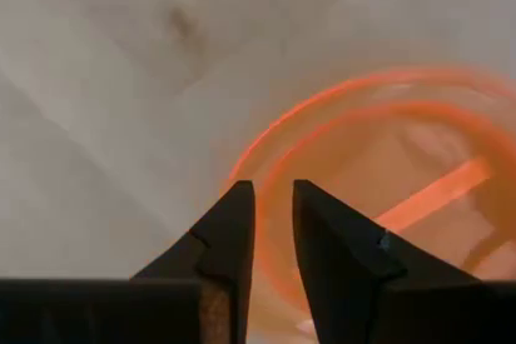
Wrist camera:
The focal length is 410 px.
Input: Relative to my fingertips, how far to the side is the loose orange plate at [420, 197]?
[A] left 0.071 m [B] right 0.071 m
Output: B
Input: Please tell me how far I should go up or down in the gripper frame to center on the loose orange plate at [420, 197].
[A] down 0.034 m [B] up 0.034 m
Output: A
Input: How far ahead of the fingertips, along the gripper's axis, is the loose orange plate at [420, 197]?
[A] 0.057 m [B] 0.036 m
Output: A
